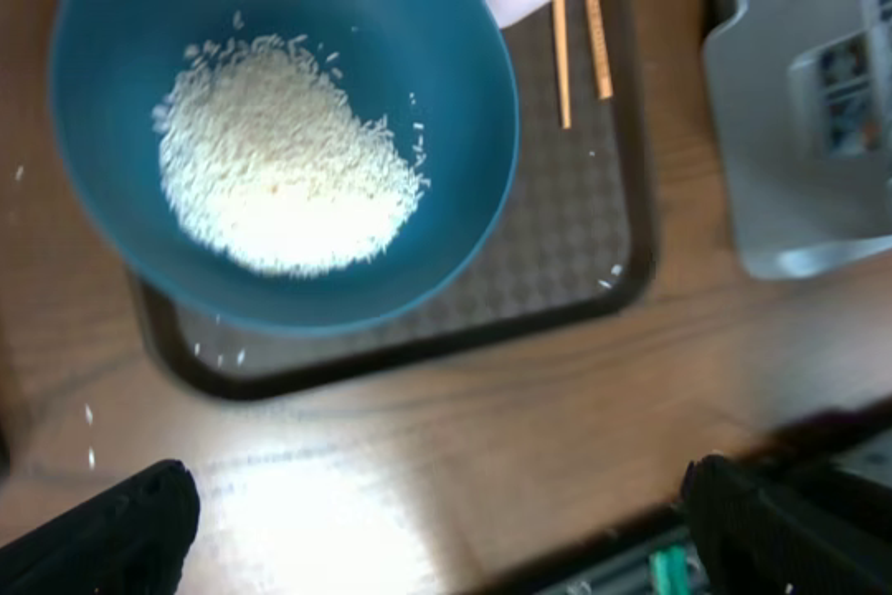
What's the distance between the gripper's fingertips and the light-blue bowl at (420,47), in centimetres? 25.3 cm
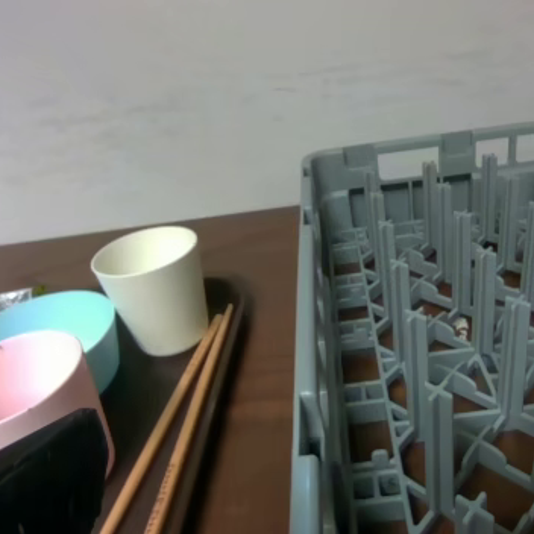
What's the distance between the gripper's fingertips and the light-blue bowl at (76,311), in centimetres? 35.7 cm
